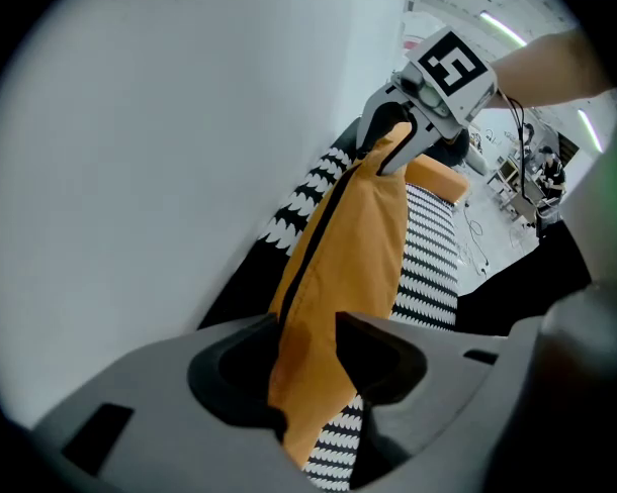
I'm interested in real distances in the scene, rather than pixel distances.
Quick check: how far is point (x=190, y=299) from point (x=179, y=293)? About 0.6 inches apart.
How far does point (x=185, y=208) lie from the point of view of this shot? That's 3.9 inches.
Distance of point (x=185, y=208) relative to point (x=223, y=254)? That's roughly 2.6 inches.
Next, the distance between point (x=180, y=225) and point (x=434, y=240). Looks like 27.9 inches.
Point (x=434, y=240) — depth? Somewhere near 19.4 inches.
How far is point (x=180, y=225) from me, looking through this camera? About 3.9 inches from the camera.
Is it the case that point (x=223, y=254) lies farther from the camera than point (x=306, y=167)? No.
